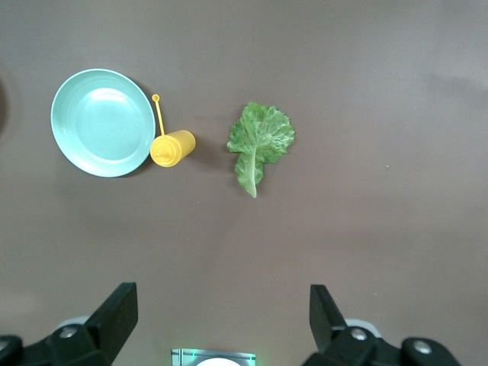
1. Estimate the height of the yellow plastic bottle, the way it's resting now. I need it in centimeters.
15.8 centimetres
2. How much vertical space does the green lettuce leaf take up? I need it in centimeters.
3.4 centimetres
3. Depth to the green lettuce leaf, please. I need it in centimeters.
55.1 centimetres
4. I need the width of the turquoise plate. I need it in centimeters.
19.4 centimetres
